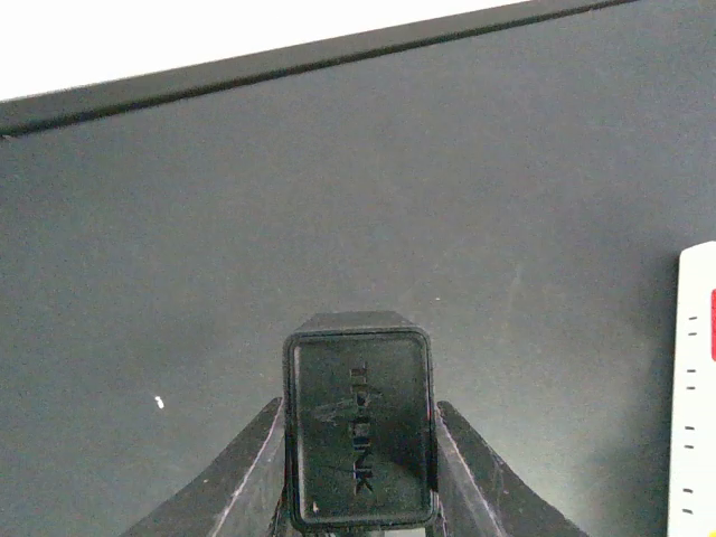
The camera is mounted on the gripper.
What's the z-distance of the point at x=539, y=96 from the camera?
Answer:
38.0 cm
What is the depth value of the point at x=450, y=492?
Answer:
8.0 cm
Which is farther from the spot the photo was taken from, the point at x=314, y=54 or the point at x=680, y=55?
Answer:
the point at x=680, y=55
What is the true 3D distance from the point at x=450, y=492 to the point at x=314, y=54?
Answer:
33.6 cm
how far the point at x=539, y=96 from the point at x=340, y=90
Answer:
17.9 cm
